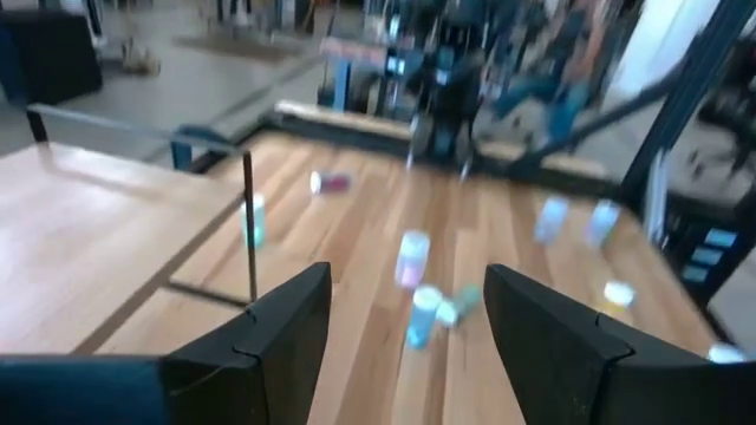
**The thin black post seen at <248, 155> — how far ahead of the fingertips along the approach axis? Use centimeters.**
20.9 cm

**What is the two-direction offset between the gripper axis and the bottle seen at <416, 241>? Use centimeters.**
right 3.0 cm, then down 12.1 cm

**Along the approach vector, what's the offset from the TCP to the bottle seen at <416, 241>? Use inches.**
12.0 in

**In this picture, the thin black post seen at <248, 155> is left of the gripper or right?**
left

